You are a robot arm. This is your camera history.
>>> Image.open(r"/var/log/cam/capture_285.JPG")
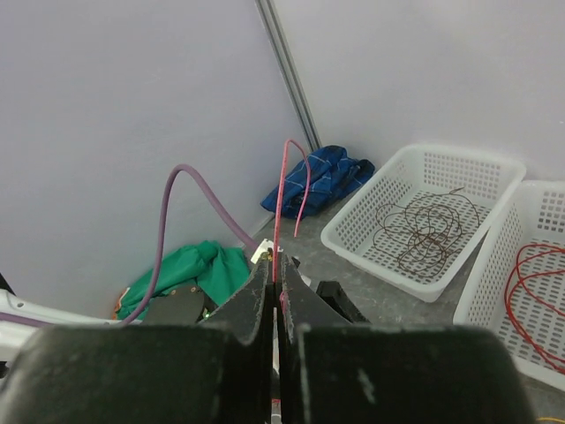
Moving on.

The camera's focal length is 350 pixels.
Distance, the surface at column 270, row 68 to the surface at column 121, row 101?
~391 millimeters
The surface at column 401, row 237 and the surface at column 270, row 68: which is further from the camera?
the surface at column 270, row 68
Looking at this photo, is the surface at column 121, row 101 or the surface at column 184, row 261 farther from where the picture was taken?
the surface at column 184, row 261
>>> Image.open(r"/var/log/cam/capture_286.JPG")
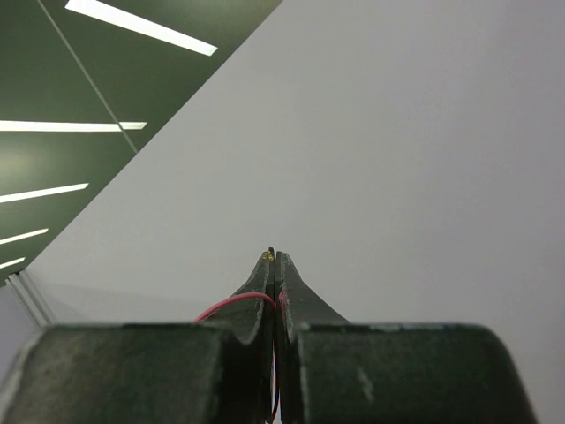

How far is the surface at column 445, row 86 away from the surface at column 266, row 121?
~229 millimeters
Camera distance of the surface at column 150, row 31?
~1991 millimeters
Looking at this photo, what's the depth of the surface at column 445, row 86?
~389 millimeters
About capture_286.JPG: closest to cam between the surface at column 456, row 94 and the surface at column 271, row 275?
the surface at column 271, row 275
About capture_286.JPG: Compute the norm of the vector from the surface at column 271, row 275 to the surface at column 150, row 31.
~2292 millimeters
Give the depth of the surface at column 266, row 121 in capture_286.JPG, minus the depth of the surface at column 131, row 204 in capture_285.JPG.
-289 millimeters
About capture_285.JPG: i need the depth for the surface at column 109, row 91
~680 millimeters
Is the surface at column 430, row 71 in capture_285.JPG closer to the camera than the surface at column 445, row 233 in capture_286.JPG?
no
